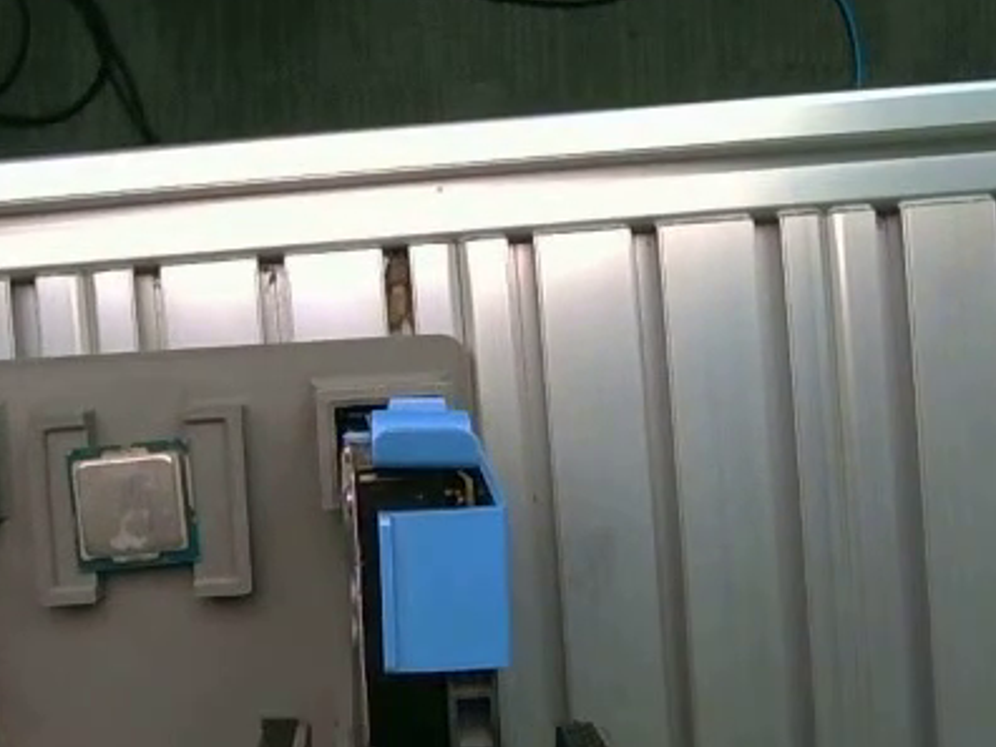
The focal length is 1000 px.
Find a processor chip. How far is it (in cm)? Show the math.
Position in the image: (129, 491)
Opposite edges: (127, 445), (139, 567)
Apparent size = √((139 - 127)² + (567 - 445)²) = 123 px
Physical size ≈ 3.7 cm
Distance from the camera = focal length · physical size / apparent size = 1000 · 3.7 / 123 = 30.1 cm
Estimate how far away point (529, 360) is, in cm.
32.1
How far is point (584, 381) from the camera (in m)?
0.32
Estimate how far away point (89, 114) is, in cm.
114.2
